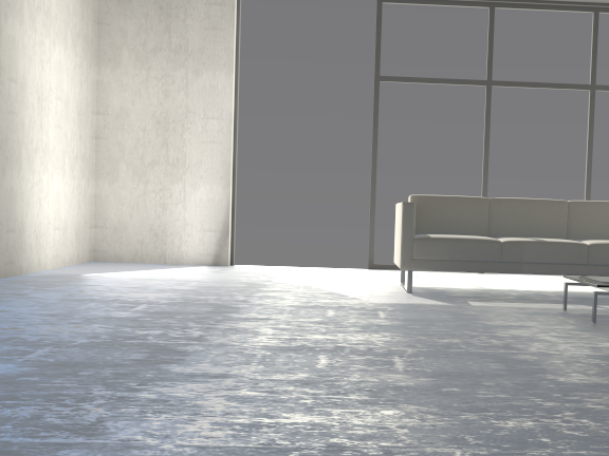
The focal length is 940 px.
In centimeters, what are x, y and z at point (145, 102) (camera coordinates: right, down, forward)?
(-139, -110, 849)

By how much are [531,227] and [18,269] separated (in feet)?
11.8

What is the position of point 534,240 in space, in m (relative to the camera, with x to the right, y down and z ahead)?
(1.50, 0.08, 6.01)

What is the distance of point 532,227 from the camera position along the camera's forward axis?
6576 mm

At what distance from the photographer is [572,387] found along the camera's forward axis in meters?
2.73

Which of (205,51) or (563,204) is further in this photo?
(205,51)

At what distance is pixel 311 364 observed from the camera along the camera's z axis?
121 inches

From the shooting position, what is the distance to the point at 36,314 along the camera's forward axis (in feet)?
14.2

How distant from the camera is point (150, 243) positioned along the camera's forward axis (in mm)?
8508

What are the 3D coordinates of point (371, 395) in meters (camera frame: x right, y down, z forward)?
(0.18, 0.46, 2.56)

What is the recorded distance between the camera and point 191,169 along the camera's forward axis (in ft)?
27.8

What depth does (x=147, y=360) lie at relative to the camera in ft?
10.1

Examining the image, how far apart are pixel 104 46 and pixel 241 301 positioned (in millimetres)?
4110

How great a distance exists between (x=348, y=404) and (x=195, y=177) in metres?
6.22

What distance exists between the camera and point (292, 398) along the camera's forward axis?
8.19 feet

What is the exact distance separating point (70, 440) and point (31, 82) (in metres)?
5.23

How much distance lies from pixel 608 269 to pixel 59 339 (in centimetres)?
378

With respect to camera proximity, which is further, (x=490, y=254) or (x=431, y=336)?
(x=490, y=254)

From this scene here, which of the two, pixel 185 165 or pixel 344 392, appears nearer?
pixel 344 392

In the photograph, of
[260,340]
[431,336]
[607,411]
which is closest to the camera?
[607,411]

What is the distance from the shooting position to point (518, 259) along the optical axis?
236 inches

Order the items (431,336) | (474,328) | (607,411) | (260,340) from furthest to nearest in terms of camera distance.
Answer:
(474,328) → (431,336) → (260,340) → (607,411)

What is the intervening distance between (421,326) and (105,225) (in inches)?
193
